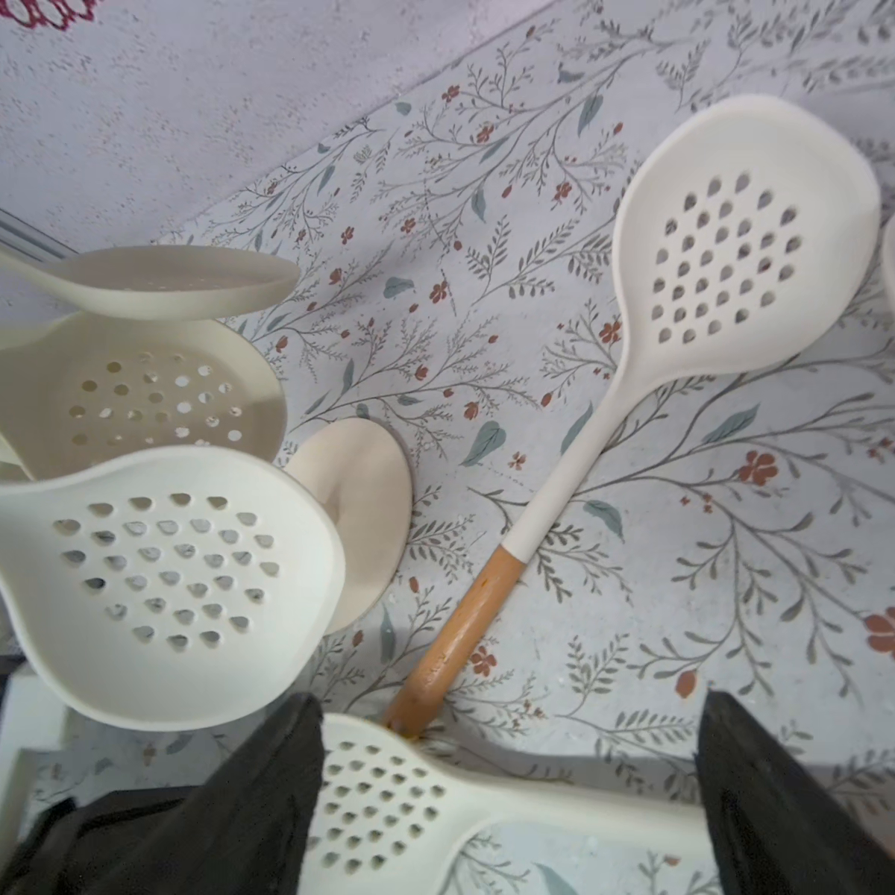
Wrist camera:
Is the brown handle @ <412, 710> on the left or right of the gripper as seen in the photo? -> With the gripper as reference, the brown handle @ <412, 710> sits to the left.
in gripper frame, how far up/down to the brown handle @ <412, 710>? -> For the arm to point straight at the brown handle @ <412, 710>, its up/down shift in the gripper frame is 15.2 centimeters down.
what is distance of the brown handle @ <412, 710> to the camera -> From the lens, the brown handle @ <412, 710> is about 26.6 centimeters away.
